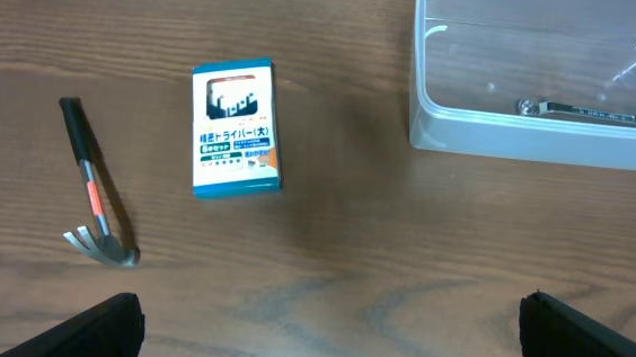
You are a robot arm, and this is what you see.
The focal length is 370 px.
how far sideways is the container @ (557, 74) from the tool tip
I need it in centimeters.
Roughly 23.2 cm to the right for the container @ (557, 74).
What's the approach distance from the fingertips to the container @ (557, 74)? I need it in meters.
0.333 m.
